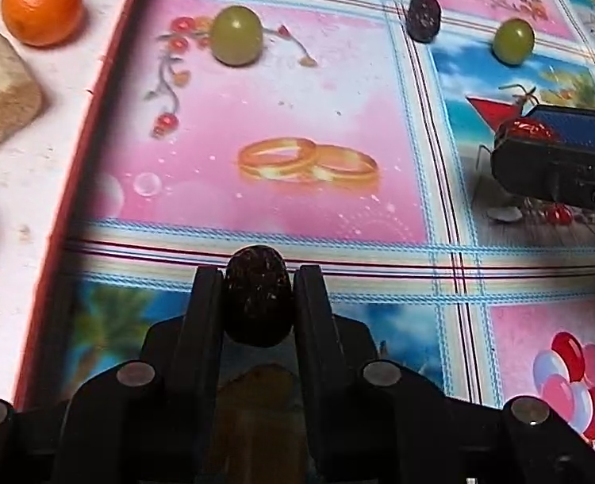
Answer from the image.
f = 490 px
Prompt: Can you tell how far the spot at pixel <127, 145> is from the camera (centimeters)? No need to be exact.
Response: 17 cm or so.

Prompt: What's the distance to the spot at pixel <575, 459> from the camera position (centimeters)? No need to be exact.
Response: Maybe 6 cm.

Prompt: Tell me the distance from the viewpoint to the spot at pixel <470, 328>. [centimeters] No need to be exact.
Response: The camera is 17 cm from the spot at pixel <470, 328>.

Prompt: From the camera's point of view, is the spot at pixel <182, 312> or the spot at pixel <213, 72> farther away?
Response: That's the spot at pixel <213, 72>.

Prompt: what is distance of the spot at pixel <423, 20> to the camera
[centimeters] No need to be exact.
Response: Estimated at 22 cm.

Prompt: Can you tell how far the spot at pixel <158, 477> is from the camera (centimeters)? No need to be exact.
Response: I'd estimate 7 cm.

